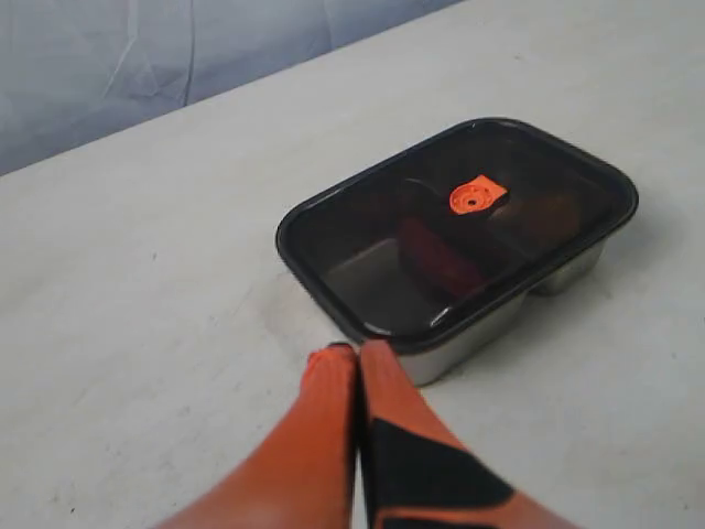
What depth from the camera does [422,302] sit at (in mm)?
393

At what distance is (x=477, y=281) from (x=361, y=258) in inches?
3.93

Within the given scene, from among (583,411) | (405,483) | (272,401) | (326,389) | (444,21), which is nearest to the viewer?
(405,483)

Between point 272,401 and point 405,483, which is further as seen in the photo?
point 272,401

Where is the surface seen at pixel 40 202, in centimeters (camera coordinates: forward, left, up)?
(55.2, 31.3, 3.8)

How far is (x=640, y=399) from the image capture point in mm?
325

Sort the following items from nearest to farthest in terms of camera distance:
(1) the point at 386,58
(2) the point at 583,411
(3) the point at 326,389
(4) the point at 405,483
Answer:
(4) the point at 405,483, (3) the point at 326,389, (2) the point at 583,411, (1) the point at 386,58

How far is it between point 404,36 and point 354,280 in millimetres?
443

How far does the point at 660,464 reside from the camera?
29.7cm

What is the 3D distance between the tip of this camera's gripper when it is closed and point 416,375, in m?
0.216

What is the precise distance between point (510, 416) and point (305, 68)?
0.519 meters

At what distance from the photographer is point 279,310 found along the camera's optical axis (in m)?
0.410

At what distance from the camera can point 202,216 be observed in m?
0.504

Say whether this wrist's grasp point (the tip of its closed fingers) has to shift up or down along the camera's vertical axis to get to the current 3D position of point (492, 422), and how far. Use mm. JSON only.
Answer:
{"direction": "down", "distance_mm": 77}

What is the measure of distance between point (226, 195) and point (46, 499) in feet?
0.937

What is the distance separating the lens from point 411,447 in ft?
0.251

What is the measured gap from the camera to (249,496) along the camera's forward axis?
0.211 ft

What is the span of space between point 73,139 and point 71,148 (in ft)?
0.040

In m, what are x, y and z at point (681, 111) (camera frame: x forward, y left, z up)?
(0.530, -0.320, 0.124)

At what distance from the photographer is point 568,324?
36.9 centimetres

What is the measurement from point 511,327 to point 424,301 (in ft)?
0.204

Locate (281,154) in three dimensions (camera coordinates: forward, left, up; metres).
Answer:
(0.561, 0.072, 0.088)

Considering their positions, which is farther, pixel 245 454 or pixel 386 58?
pixel 386 58

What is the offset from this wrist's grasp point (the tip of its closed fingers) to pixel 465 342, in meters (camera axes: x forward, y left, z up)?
(0.213, -0.068, -0.031)

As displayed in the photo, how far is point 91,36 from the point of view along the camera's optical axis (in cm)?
62.4

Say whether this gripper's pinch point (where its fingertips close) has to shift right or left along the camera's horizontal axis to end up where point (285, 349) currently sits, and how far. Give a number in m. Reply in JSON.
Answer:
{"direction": "left", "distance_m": 0.048}

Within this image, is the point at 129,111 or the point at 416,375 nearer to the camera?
the point at 416,375
